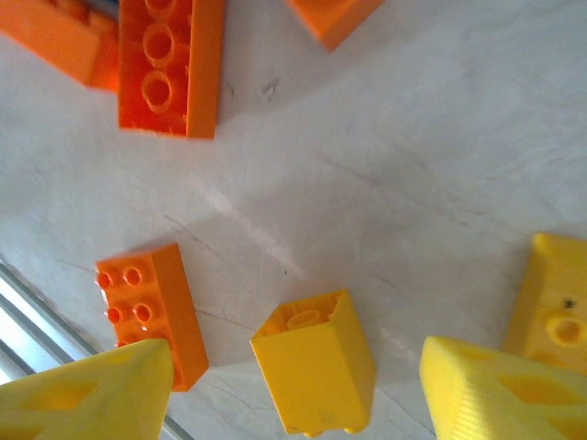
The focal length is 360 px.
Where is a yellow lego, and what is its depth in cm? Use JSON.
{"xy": [314, 377], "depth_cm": 12.3}
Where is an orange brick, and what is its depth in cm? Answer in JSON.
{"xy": [150, 313], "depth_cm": 14.9}
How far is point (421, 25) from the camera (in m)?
0.120
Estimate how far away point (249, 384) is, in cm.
16.9
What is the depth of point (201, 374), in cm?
16.8
